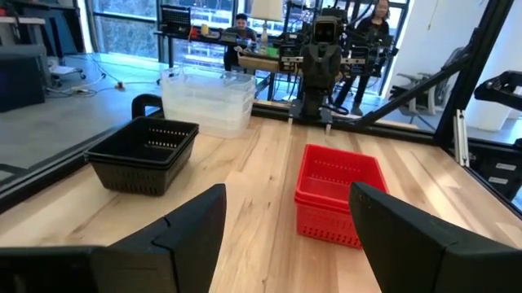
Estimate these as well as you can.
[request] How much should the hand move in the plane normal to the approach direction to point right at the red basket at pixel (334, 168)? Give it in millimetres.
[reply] 108 mm right, 125 mm down
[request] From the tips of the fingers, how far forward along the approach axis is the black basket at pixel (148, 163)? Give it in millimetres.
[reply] 225 mm
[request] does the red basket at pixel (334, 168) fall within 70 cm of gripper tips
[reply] yep
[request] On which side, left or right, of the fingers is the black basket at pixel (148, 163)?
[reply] left
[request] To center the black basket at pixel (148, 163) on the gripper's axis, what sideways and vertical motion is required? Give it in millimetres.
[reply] 164 mm left, 82 mm down
